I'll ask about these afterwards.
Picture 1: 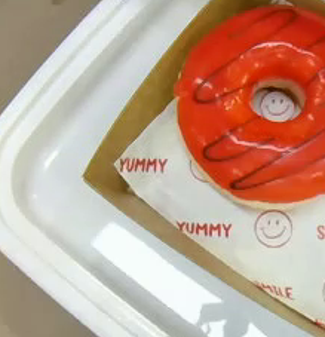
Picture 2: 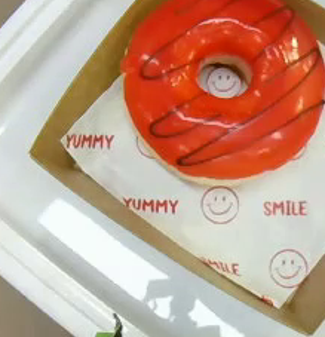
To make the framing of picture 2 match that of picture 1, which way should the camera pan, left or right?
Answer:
Left
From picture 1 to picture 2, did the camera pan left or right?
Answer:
Right
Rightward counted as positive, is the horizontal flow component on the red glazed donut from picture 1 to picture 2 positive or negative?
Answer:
Negative
